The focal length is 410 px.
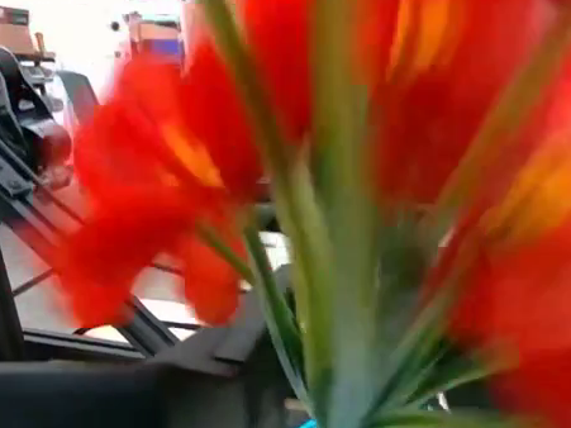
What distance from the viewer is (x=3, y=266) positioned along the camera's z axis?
37.3cm

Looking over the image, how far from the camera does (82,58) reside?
3.622 m

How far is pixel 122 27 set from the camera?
3801 millimetres

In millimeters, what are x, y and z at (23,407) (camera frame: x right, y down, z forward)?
(-23, 17, 37)

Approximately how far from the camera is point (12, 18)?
329.5 cm

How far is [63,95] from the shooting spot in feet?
8.474

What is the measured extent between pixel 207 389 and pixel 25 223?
1.097 feet

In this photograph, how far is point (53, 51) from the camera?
347.5cm

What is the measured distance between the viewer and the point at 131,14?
12.565ft

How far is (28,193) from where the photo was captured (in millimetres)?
344

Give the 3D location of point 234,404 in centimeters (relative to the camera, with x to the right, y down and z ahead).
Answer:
(-0.8, 3.0, 6.6)

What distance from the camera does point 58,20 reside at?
349.3 centimetres

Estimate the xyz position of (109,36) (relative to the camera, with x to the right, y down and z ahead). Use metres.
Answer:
(-1.533, -1.563, 3.741)

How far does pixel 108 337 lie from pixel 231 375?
1.477 feet
